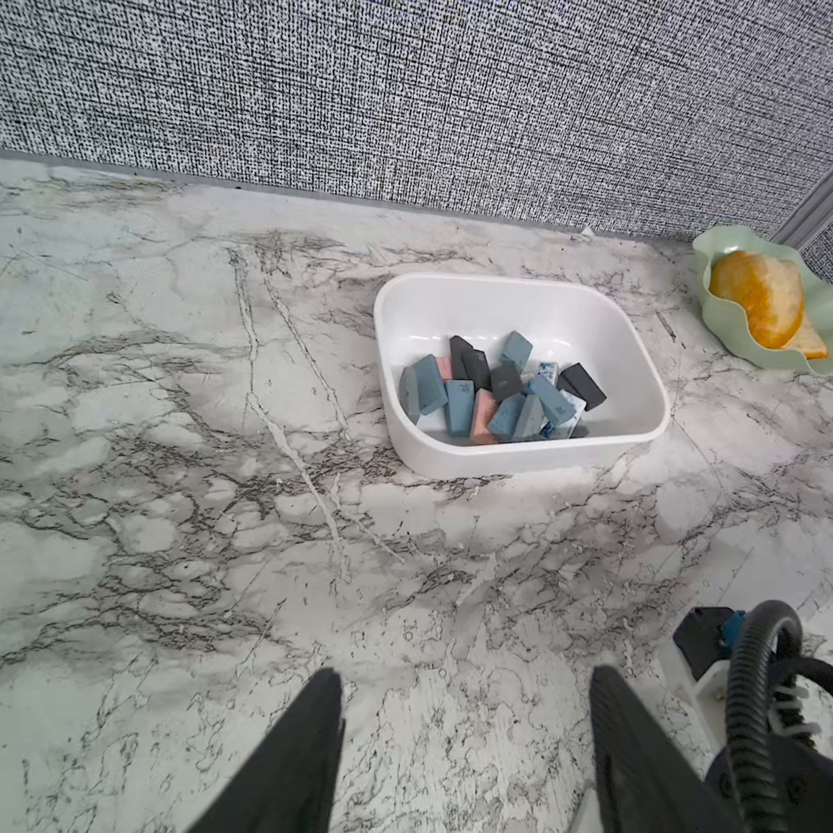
Horizontal centring requires the white storage box @ (575,325) to move toward the left.
Seen from the camera, the offset of the blue eraser @ (427,368) from the white storage box @ (575,325) is 14.1 centimetres to the left, 4.9 centimetres down and 7.5 centimetres back.
With the blue eraser @ (427,368) as the reference, the black eraser @ (575,380) lies to the right in the picture.
